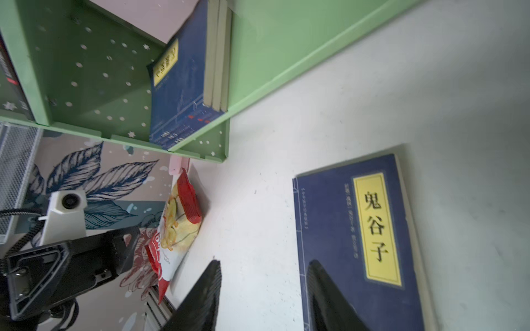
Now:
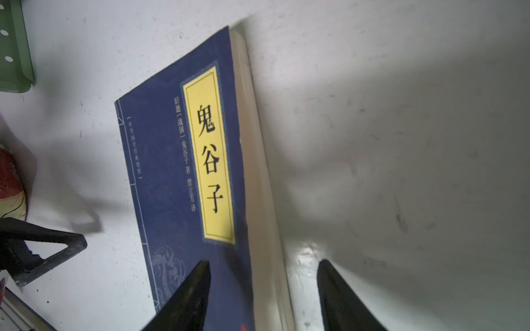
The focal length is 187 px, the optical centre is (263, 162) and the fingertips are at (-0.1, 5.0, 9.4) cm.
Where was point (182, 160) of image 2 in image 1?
[348, 222]
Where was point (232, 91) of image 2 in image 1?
[397, 189]
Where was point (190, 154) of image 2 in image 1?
[356, 219]
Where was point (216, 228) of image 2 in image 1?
[380, 272]
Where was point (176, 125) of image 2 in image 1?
[344, 200]
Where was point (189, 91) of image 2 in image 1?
[358, 182]
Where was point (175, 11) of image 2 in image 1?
[344, 135]
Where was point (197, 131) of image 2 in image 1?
[364, 206]
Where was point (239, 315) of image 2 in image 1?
out of view
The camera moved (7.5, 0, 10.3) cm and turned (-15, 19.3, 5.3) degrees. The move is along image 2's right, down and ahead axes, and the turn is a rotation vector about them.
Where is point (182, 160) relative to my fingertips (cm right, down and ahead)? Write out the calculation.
Match in image 1: (348, 222)
Lens distortion: small
Without the rotation = (348, 222) rotated by (15, -19.3, -5.3) degrees = (280, 164)
Shift in x = 280 - 182 = 98 px
Pixels from centre = 280 - 263 = 17 px
Depth = (focal length * move right - pixels from centre * move ahead) / shift = (187 * 7.5 - 17 * 10.3) / 98 = (1402.5 - 175.1) / 98 = 1227.4 / 98 = 12.5 cm
Right of the camera = (x - centre x) * depth / focal length = (182 - 263) * 12.5 / 187 = -5.4 cm
Down from the camera = (y - centre y) * depth / focal length = (160 - 162) * 12.5 / 187 = -0.1 cm
From the fingertips = (right, down, depth) - fingertips = (-5.4, -0.1, 12.5) - (-0.1, 5.0, 9.4) = (-5.3, -5.1, 3.1) cm
Between the fingers? no
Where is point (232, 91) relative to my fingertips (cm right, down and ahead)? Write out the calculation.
Match in image 1: (397, 189)
Lens distortion: small
Without the rotation = (397, 189) rotated by (15, -19.3, -5.3) degrees = (317, 131)
Shift in x = 317 - 232 = 85 px
Pixels from centre = 317 - 263 = 54 px
Depth = (focal length * move right - pixels from centre * move ahead) / shift = (187 * 7.5 - 54 * 10.3) / 85 = (1402.5 - 556.2) / 85 = 846.3 / 85 = 10.0 cm
Right of the camera: about -1.7 cm
Down from the camera: about -3.5 cm
From the fingertips = (right, down, depth) - fingertips = (-1.7, -3.5, 10.0) - (-0.1, 5.0, 9.4) = (-1.6, -8.5, 0.6) cm
Between the fingers? no
